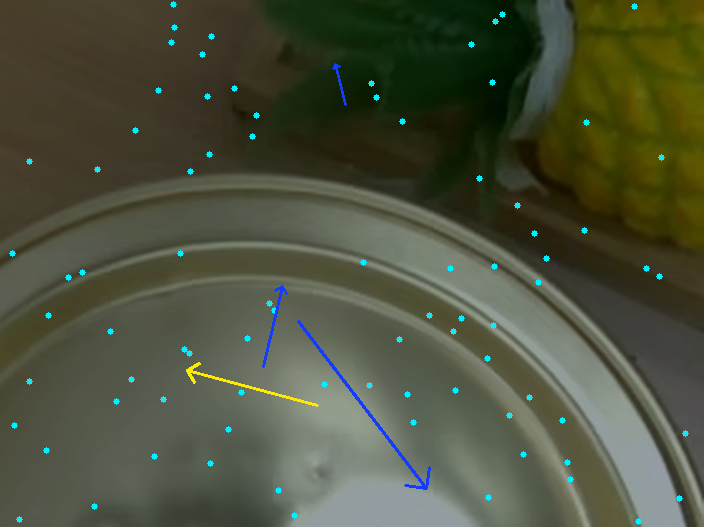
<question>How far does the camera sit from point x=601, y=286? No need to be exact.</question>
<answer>26cm.</answer>
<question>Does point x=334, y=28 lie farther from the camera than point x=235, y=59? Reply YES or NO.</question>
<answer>NO.</answer>
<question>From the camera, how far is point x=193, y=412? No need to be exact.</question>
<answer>18cm.</answer>
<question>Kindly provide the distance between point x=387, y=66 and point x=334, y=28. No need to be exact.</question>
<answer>2cm.</answer>
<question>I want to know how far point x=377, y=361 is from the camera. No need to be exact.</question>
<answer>18cm.</answer>
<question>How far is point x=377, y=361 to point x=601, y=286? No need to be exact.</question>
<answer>9cm.</answer>
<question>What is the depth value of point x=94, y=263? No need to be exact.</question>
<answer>17cm.</answer>
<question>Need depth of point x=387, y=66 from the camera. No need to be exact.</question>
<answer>18cm.</answer>
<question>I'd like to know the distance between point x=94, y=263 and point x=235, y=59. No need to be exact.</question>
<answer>10cm.</answer>
